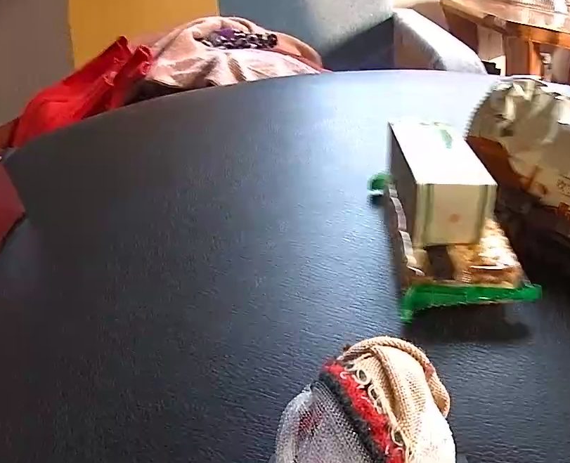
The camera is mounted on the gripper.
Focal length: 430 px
the depth at the point at <137, 405> (cm)? Tell me briefly. Answer: Approximately 15.5 centimeters.
Give an estimate of the distance between the point at <447, 435> and the point at <137, 405>. [cm] Tell me briefly. Answer: Around 12.0 centimeters.
Tell me if the point at <164, 16> is nearer to the camera than 46 centimeters. True or false? Answer: false
How far is the point at <447, 435> from where the picture was taken (cm)? Answer in a sentence. Answer: The camera is 8.9 centimeters from the point at <447, 435>.
Distance of the point at <94, 150> from camera < 20 centimeters? True or false? Answer: false
Roughly how far is the point at <478, 88> from the point at <53, 150> in the actual scene (cm)? Tell me briefly. Answer: Just about 45.9 centimeters.
